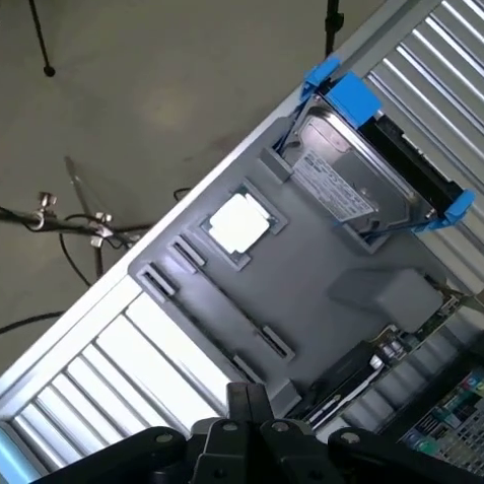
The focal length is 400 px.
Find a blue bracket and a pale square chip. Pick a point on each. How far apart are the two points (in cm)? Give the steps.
Blue bracket: pixel (346, 93), depth ≈ 21.6 cm
Pale square chip: pixel (238, 222), depth ≈ 35.3 cm
Difference in the image plane ≈ 8.0 cm
Depth difference = 35.3 - 21.6 = 13.7 cm
Straight-line distance = √(difference in the image plane² + depth difference²) = √(8.0² + 13.7²) = 15.9 cm
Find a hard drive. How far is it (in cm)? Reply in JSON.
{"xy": [351, 169], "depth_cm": 24.9}
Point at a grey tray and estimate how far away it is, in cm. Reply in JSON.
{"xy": [327, 255], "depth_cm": 36.5}
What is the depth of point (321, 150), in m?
0.26
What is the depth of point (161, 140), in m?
1.25
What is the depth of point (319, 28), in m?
1.26
